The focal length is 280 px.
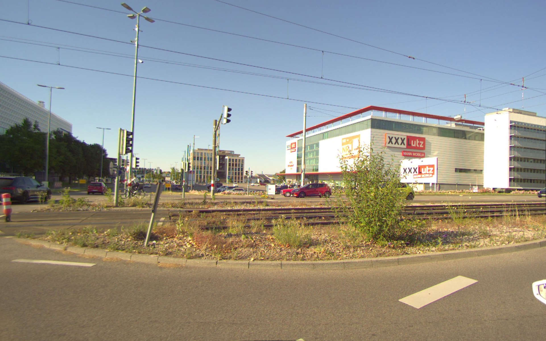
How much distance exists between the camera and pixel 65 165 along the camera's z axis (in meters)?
76.8

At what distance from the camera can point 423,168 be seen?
49788 millimetres

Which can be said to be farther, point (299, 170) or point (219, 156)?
point (299, 170)

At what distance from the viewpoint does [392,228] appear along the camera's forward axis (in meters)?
5.71

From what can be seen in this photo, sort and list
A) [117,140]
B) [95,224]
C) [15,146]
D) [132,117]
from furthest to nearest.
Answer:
1. [15,146]
2. [132,117]
3. [117,140]
4. [95,224]

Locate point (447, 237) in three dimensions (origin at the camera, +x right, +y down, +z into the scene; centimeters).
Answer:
(394, 142, 640)

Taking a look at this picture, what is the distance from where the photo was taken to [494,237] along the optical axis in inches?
247

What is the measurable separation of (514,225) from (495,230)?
2258 mm

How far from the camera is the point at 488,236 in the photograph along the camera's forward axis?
6.30 meters

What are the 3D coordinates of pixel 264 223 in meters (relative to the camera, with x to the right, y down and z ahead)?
(-0.34, 1.57, 9.00)

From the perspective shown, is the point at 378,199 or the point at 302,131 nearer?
the point at 378,199

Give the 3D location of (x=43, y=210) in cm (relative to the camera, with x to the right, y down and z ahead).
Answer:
(-903, 142, 1090)

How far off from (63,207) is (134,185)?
10.3 metres

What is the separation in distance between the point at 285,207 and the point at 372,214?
9.00m

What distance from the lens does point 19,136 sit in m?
61.2

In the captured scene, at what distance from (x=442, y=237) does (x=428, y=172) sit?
48.2 m

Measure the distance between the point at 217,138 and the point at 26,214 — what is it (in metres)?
14.2

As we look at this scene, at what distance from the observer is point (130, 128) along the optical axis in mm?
21975

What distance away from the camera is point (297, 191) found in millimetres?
27092

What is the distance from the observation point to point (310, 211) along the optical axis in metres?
13.1

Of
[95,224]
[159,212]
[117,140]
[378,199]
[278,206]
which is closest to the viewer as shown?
[378,199]

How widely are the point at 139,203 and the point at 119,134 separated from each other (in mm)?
3272

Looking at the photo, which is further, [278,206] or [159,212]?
[278,206]
